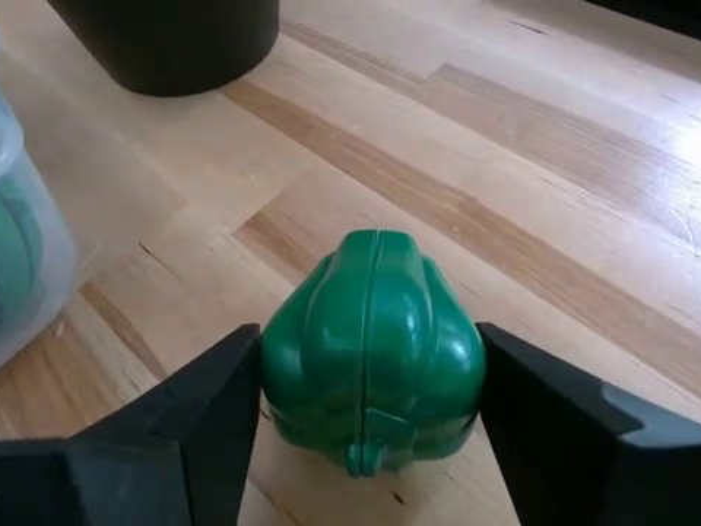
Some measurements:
1. What distance is the green toy pepper at (371,338) from the camera at? In m, please. A rough figure will do.
0.08 m
2. How far should the jaws open to grab the green toy pepper at (371,338)? In m, please. A rough figure will do.
0.04 m
